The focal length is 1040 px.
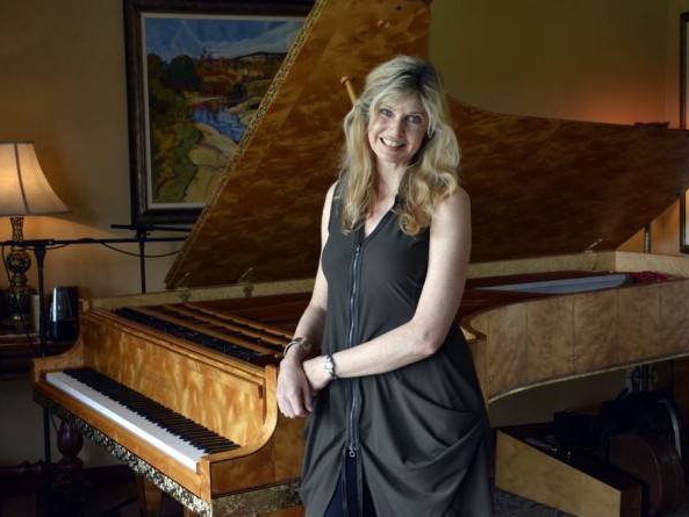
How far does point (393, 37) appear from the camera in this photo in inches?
105

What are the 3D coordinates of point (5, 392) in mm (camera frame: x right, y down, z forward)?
(-1466, 577, 4486)

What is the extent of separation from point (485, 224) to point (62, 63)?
6.30ft

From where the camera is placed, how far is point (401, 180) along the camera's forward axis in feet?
6.54

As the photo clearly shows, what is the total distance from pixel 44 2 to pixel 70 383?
1989mm

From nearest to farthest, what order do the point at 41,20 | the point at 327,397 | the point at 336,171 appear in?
the point at 327,397, the point at 336,171, the point at 41,20

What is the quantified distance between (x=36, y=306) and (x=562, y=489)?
2264 mm

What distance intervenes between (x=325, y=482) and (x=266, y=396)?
0.34 m

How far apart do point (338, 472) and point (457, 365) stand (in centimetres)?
31

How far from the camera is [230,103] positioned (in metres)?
4.64

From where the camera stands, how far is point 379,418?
197cm

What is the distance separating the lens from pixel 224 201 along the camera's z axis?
3.16m

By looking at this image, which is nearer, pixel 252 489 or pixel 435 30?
pixel 252 489

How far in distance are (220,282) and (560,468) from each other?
64.1 inches

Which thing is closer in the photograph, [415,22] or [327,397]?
[327,397]

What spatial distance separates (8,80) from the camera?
172 inches

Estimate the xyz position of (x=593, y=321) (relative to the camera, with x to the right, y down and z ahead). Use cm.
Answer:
(86, 22, 357)

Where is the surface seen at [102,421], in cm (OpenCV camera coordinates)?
(-64, 43, 277)

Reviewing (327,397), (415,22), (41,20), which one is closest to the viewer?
(327,397)

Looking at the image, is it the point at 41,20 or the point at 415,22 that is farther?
the point at 41,20

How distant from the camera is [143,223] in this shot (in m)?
4.59

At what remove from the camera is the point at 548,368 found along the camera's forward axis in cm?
344

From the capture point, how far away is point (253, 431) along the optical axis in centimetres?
239
